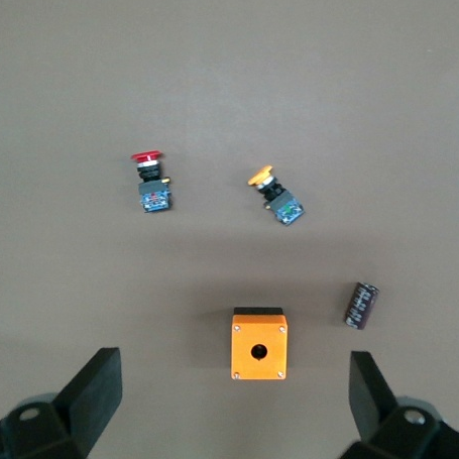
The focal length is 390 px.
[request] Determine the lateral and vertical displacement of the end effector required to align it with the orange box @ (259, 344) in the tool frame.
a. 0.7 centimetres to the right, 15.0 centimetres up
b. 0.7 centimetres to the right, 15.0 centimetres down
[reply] b.
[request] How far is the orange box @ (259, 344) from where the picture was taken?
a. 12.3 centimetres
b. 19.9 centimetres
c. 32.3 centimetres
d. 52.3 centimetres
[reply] d.
